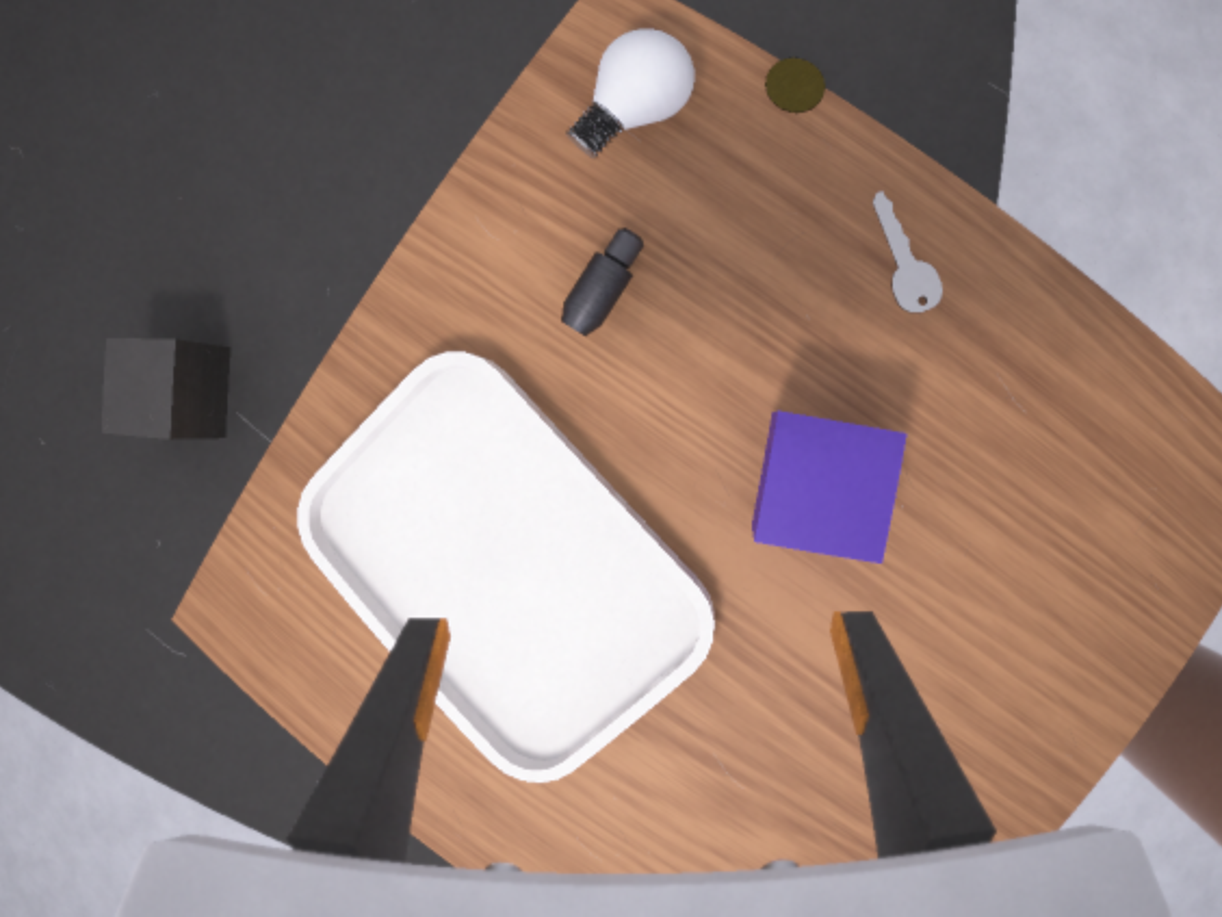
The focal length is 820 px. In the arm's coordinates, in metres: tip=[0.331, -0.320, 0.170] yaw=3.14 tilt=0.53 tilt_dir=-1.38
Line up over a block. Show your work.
Block: at (828, 486)
Going straight down, the gripper lands at: (688, 523)
Gap right in the picture ~ 0.050 m
Gap up in the picture ~ 0.016 m
Picture right, in the arm's axes = (cos(yaw), sin(yaw)) = (cos(3.14), sin(3.14)) = (-1.000, 0.002)
Picture up, in the arm's axes = (-sin(yaw), cos(yaw)) = (-0.002, -1.000)
Move = gap right * picture right + gap up * picture up = 0.050 * (-1.000, 0.002) + 0.016 * (-0.002, -1.000) = (-0.050, -0.016) m
New position = tip + move = (0.331, -0.320) + (-0.050, -0.016) = (0.281, -0.336) m
Length of the move = sqrt((-0.050)**2 + (-0.016)**2) = 0.052 m
Lined up to begin with (within 0.02 m)? 0.052 >= 0.02, so no
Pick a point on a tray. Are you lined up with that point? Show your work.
Tray: at (505, 566)
Going straight down, the gripper lands at: (688, 523)
Gap right in the picture ~ -0.074 m
Gap up in the picture ~ -0.018 m
Picture right, in the arm's axes = (cos(yaw), sin(yaw)) = (cos(3.14), sin(3.14)) = (-1.000, 0.002)
Picture up, in the arm's axes = (-sin(yaw), cos(yaw)) = (-0.002, -1.000)
Move = gap right * picture right + gap up * picture up = -0.074 * (-1.000, 0.002) + (-0.018) * (-0.002, -1.000) = (0.074, 0.018) m
New position = tip + move = (0.331, -0.320) + (0.074, 0.018) = (0.405, -0.302) m
Length of the move = sqrt(0.074**2 + 0.018**2) = 0.076 m
Lined up (within 0.02 m)? 0.076 >= 0.02, so no
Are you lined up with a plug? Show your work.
Plug: at (601, 282)
Going straight down, the gripper lands at: (688, 523)
Gap right in the picture ~ -0.030 m
Gap up in the picture ~ 0.093 m
Picture right, in the arm's axes = (cos(yaw), sin(yaw)) = (cos(3.14), sin(3.14)) = (-1.000, 0.002)
Picture up, in the arm's axes = (-sin(yaw), cos(yaw)) = (-0.002, -1.000)
Move = gap right * picture right + gap up * picture up = -0.030 * (-1.000, 0.002) + 0.093 * (-0.002, -1.000) = (0.030, -0.093) m
New position = tip + move = (0.331, -0.320) + (0.030, -0.093) = (0.361, -0.413) m
Length of the move = sqrt(0.030**2 + (-0.093)**2) = 0.098 m
Lined up (within 0.02 m)? 0.098 >= 0.02, so no
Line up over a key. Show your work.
Key: at (908, 269)
Going straight down, the gripper lands at: (688, 523)
Gap right in the picture ~ 0.091 m
Gap up in the picture ~ 0.097 m
Picture right, in the arm's axes = (cos(yaw), sin(yaw)) = (cos(3.14), sin(3.14)) = (-1.000, 0.002)
Picture up, in the arm's axes = (-sin(yaw), cos(yaw)) = (-0.002, -1.000)
Move = gap right * picture right + gap up * picture up = 0.091 * (-1.000, 0.002) + 0.097 * (-0.002, -1.000) = (-0.091, -0.097) m
New position = tip + move = (0.331, -0.320) + (-0.091, -0.097) = (0.240, -0.417) m
Length of the move = sqrt((-0.091)**2 + (-0.097)**2) = 0.133 m
Lined up to begin with (within 0.02 m)? 0.133 >= 0.02, so no
